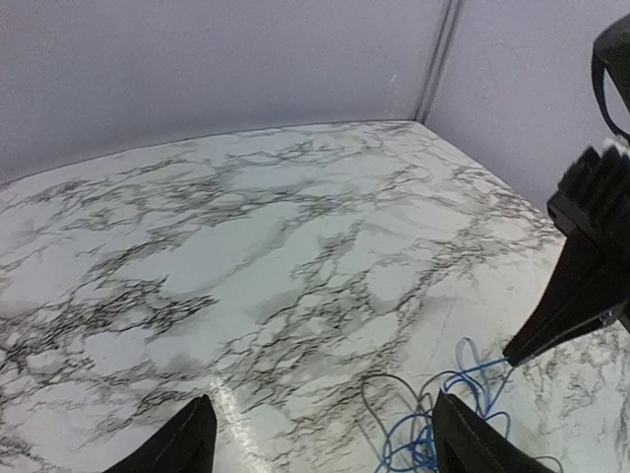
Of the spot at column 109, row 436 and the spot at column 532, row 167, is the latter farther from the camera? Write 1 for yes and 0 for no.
1
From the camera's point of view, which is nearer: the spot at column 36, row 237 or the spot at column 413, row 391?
spot at column 413, row 391
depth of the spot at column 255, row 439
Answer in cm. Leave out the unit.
19.8
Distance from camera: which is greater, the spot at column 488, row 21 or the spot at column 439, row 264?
spot at column 488, row 21
